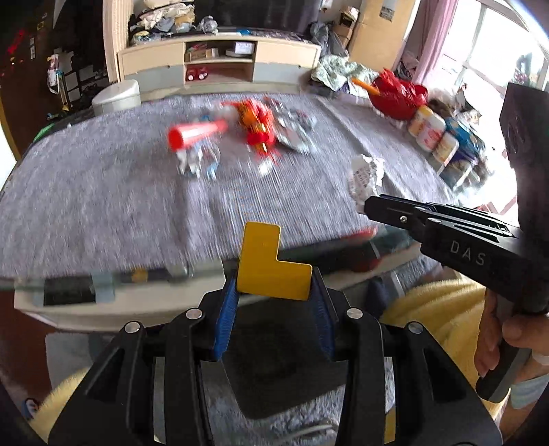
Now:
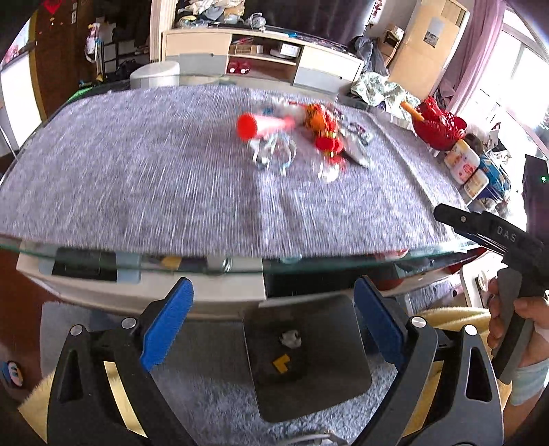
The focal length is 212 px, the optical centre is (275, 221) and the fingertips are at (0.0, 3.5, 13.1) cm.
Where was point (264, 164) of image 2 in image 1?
[193, 172]
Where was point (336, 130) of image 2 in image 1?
[270, 122]
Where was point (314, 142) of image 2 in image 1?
[247, 140]
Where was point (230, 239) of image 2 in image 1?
[163, 250]
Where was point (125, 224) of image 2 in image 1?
[83, 251]
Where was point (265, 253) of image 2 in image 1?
[193, 258]
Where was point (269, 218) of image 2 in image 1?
[197, 224]
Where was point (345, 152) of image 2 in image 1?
[280, 142]
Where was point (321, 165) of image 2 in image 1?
[253, 160]
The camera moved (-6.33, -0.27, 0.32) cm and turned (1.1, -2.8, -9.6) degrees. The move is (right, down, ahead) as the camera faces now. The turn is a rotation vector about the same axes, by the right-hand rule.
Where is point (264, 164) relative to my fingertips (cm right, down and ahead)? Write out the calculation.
In image 1: (193, 172)
Lens distortion: too large to triangulate
Estimated depth: about 24.8 cm
Right of the camera = (x - centre x) * depth / focal length = (264 - 275) * 24.8 / 212 = -1.3 cm
Down from the camera = (y - centre y) * depth / focal length = (164 - 221) * 24.8 / 212 = -6.7 cm
Offset = (right, down, depth) - fingertips = (-1.3, -6.7, 24.8) - (0.0, 3.5, 13.1) = (-1.3, -10.2, 11.7) cm
Between the fingers? no
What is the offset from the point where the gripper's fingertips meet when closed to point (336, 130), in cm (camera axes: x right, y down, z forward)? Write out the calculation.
In image 1: (270, 122)
Lens distortion: too large to triangulate
Estimated depth: about 29.3 cm
Right of the camera: about 9.2 cm
Down from the camera: about -13.8 cm
Offset = (right, down, depth) - fingertips = (9.2, -13.8, 29.3) - (0.0, 3.5, 13.1) = (9.2, -17.3, 16.2) cm
Between the fingers? no
